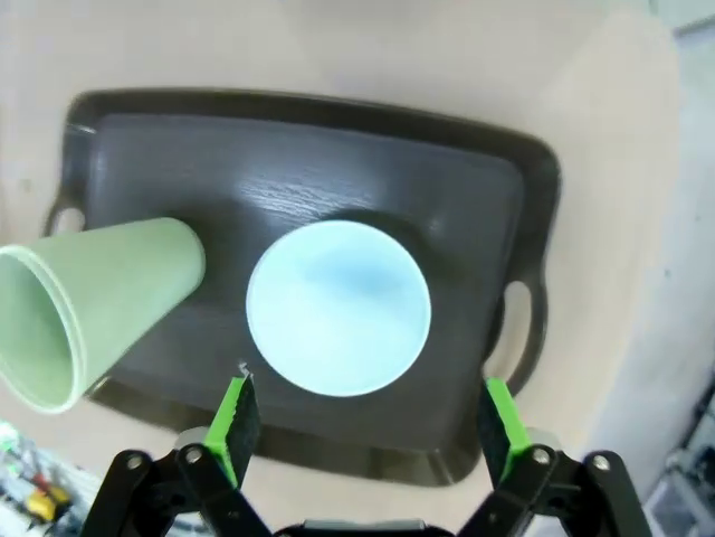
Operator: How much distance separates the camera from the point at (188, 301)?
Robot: 31.0 centimeters
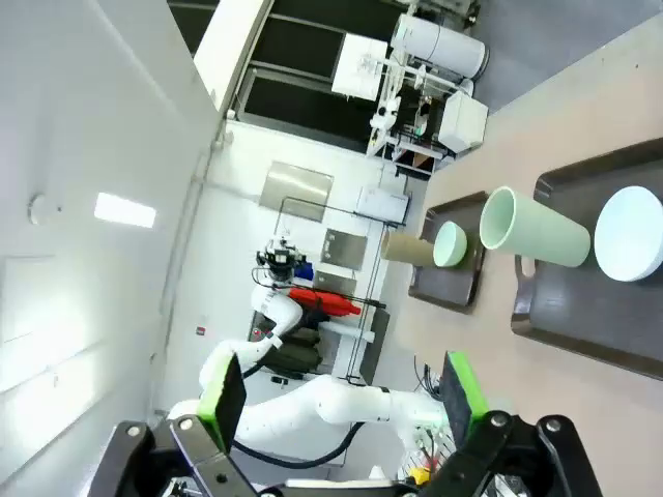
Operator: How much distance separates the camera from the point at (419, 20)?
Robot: 290.8 centimeters
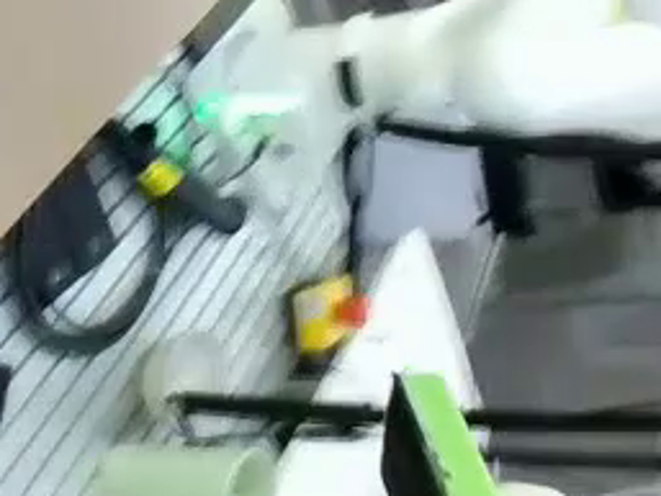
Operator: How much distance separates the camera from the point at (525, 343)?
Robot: 399.3 centimeters
